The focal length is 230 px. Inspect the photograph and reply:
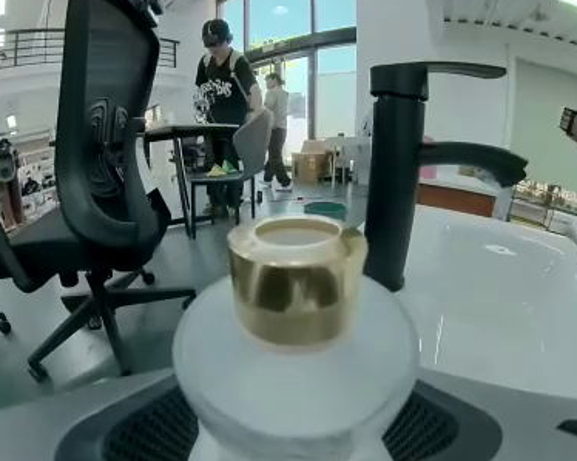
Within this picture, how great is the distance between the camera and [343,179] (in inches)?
149.38

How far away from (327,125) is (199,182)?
3.365 metres

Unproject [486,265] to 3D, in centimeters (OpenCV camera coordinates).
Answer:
(24.6, 3.9, 23.2)

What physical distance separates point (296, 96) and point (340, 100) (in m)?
0.890

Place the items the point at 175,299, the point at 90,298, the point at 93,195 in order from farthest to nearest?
the point at 175,299 > the point at 90,298 > the point at 93,195

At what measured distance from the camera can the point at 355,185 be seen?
3.622m

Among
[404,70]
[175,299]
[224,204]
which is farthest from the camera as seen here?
[224,204]

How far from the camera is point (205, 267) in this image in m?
1.171

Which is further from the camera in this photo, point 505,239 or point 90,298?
point 90,298

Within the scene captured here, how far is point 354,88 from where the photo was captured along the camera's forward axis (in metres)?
3.573

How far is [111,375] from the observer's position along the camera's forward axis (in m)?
0.515

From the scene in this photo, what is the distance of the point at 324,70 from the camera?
3728 mm

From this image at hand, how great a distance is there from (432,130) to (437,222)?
346.8 cm

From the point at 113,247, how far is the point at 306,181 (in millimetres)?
3515

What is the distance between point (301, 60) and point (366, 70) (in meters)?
1.400

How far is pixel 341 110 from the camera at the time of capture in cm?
381.2

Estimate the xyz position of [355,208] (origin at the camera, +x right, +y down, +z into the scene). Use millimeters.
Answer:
(715, -238, 2428)

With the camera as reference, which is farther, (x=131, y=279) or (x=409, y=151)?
(x=131, y=279)

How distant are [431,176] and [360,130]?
246.0 cm

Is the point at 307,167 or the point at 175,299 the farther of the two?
the point at 307,167

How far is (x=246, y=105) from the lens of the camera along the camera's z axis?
5.290 ft

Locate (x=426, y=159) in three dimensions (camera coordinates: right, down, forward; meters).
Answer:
(0.098, -0.053, 0.150)

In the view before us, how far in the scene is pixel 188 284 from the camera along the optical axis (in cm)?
101.2
